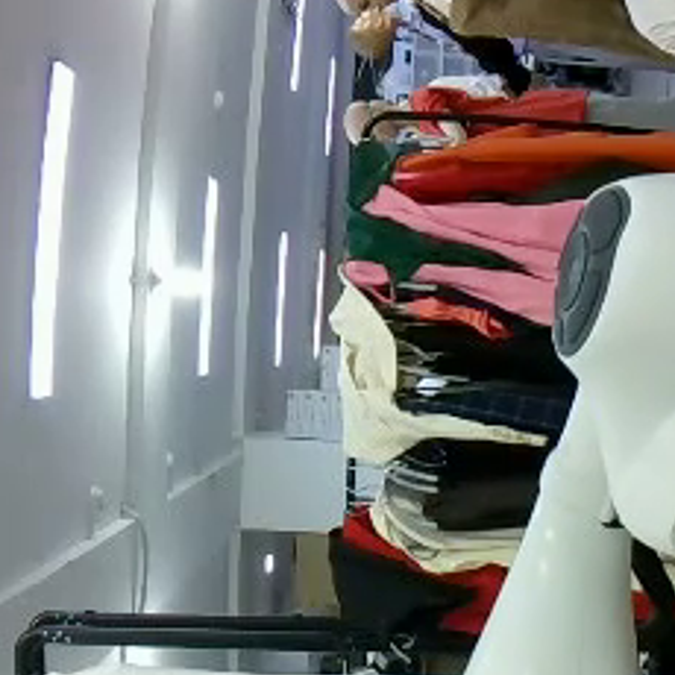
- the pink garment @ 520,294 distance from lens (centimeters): 181.0
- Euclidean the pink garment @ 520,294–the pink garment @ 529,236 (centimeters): 10.2
